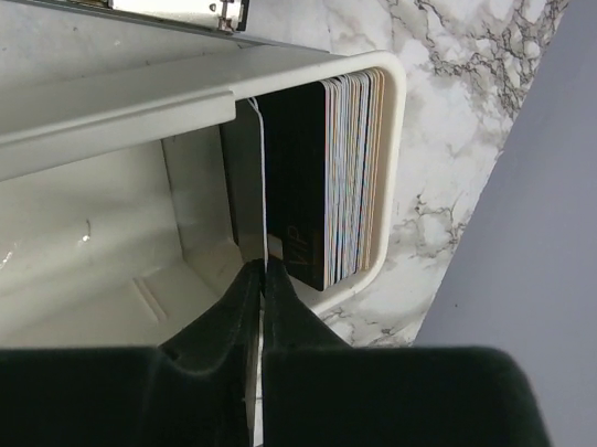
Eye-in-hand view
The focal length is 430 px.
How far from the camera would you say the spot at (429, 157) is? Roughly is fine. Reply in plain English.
Close to 11 in.

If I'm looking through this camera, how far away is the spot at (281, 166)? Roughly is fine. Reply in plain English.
Around 6 in.

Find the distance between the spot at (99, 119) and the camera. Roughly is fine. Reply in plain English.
I'd estimate 4 in.

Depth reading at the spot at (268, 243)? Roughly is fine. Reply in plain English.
Estimated at 7 in.

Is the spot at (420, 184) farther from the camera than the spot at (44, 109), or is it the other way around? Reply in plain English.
The spot at (420, 184) lies farther out.

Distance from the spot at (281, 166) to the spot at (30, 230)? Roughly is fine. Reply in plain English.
I'd say 4 in.

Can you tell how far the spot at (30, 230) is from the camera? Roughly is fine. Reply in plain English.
6 in from the camera.

